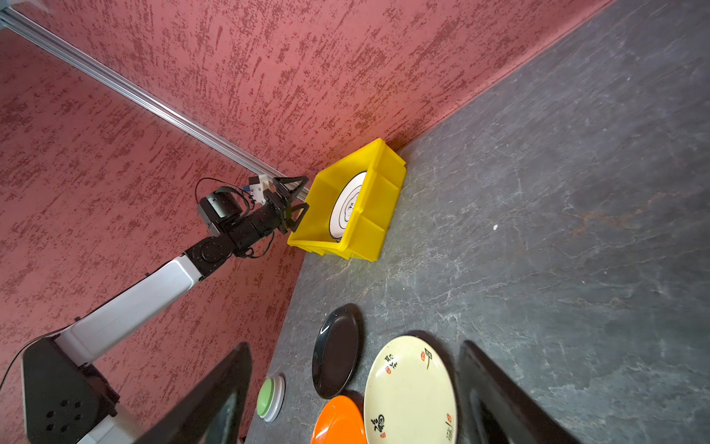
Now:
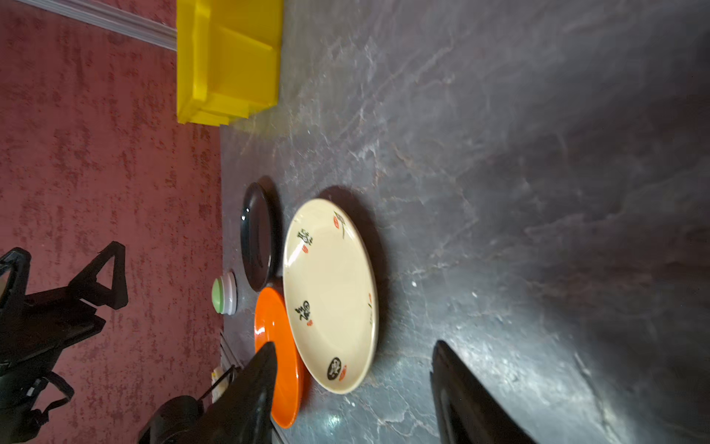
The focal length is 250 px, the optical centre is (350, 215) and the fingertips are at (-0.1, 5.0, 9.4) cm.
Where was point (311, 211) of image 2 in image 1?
[404, 342]
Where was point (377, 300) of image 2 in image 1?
[456, 420]
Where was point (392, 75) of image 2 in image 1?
[471, 282]
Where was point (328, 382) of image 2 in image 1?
out of view
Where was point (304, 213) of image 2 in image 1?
[397, 343]
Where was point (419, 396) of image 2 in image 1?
out of view
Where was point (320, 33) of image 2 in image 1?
[422, 238]
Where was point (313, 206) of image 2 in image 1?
[407, 340]
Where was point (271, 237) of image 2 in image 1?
[356, 354]
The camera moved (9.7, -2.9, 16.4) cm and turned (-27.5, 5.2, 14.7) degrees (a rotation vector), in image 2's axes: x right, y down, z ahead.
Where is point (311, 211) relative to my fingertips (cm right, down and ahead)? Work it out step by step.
Same point in image 1: (404, 342)
Lens distortion: small
Without the rotation = (404, 342) rotated by (27.5, -5.2, -14.7) degrees = (389, 200)
Parallax in x = 389 - 311 = 78 px
Pixels from centre = 389 - 350 = 39 px
Depth = (focal length · move right - pixels from centre · move ahead) / parallax = (250 · 9.7 - 39 · 16.4) / 78 = (2425 - 639.6) / 78 = 1785.4 / 78 = 22.9 cm
Right of the camera = (x - centre x) · depth / focal length = (311 - 350) · 22.9 / 250 = -3.6 cm
Down from the camera = (y - centre y) · depth / focal length = (211 - 215) · 22.9 / 250 = -0.4 cm
From the fingertips = (right, down, depth) - fingertips = (-3.6, -0.4, 22.9) - (-0.1, 5.0, 9.4) = (-3.5, -5.4, 13.5) cm
Between the fingers? no
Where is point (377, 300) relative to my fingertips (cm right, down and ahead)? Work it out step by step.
Same point in image 1: (456, 420)
Lens distortion: small
Without the rotation = (456, 420) rotated by (27.5, -5.2, -14.7) degrees = (437, 243)
Parallax in x = 437 - 377 = 60 px
Pixels from centre = 437 - 350 = 87 px
Depth = (focal length · move right - pixels from centre · move ahead) / parallax = (250 · 9.7 - 87 · 16.4) / 60 = (2425 - 1426.8) / 60 = 998.2 / 60 = 16.6 cm
Right of the camera ≈ 1.8 cm
Down from the camera ≈ 5.2 cm
From the fingertips = (right, down, depth) - fingertips = (1.8, 5.2, 16.6) - (-0.1, 5.0, 9.4) = (1.9, 0.2, 7.2) cm
Between the fingers? no
